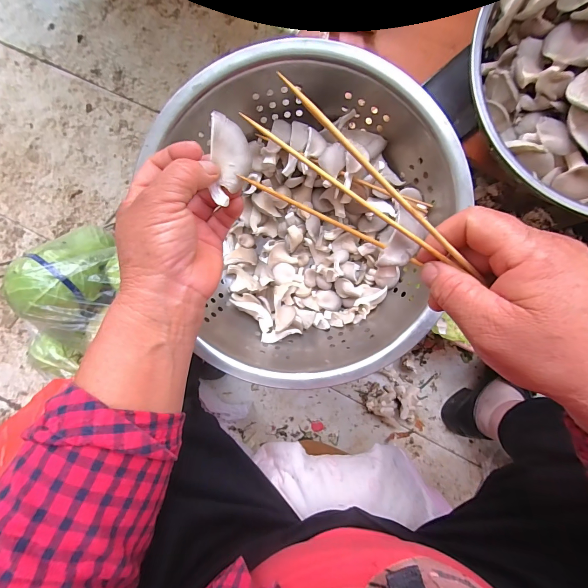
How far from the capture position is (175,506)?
26.6 cm

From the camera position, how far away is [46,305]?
52.8cm

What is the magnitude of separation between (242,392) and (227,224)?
1.654ft

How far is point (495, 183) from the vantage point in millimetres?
452

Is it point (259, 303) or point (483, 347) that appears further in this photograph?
point (259, 303)

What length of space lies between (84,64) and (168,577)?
1.01 metres

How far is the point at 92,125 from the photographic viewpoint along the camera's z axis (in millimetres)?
736

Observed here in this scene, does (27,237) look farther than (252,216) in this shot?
Yes

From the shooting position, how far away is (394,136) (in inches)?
14.42

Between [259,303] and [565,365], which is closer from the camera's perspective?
[565,365]

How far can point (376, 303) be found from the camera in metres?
0.40

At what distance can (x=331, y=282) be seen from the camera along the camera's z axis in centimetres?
42.6

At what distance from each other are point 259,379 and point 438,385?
0.47 m

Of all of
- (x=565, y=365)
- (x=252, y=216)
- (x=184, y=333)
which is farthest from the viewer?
(x=252, y=216)

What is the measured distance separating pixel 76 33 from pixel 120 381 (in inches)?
38.30

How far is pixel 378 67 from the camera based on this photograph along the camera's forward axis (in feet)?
1.02

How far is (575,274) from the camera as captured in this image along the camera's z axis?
147 mm

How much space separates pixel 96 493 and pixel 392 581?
0.20 metres

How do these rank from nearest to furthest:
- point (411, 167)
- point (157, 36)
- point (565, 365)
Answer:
1. point (565, 365)
2. point (411, 167)
3. point (157, 36)

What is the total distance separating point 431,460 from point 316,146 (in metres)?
0.65

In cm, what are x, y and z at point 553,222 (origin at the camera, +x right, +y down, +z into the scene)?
(37.0, -10.2, 43.5)

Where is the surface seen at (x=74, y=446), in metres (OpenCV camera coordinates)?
(-0.128, 0.089, 0.178)

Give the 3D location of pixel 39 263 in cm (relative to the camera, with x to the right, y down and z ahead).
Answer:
(-43.6, -5.3, 52.4)
